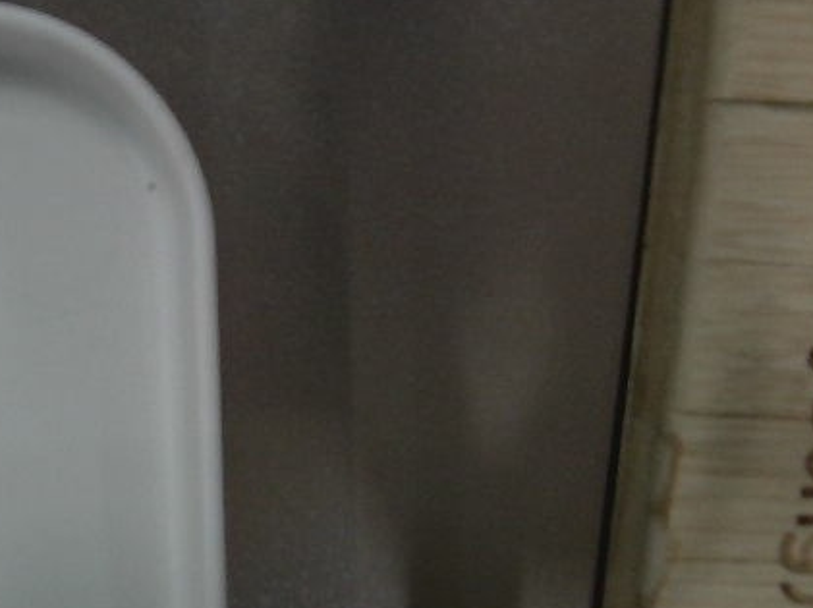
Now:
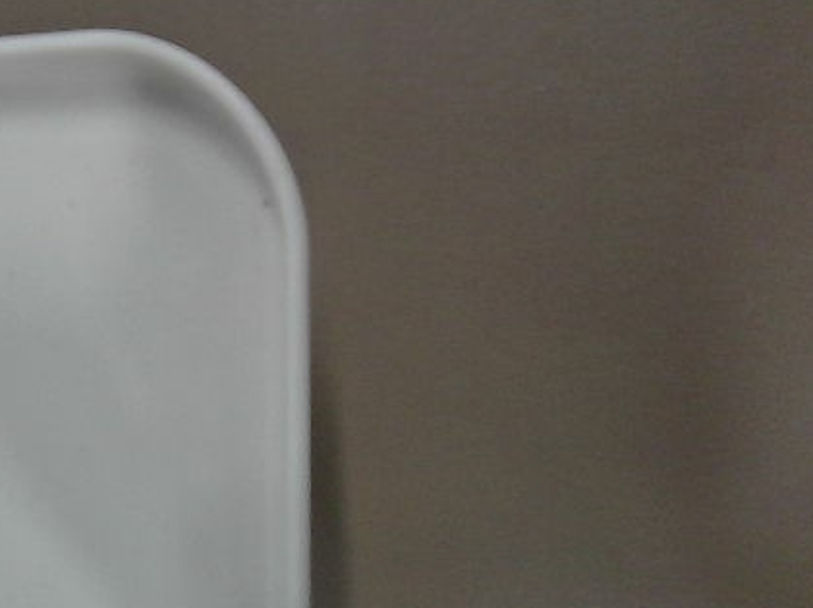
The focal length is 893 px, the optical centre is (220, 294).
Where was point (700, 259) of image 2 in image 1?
out of view
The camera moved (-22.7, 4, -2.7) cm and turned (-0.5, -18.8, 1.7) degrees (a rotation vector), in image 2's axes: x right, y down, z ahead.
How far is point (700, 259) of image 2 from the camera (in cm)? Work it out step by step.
In image 1: out of view, so can't triangulate
Depth: about 22.1 cm
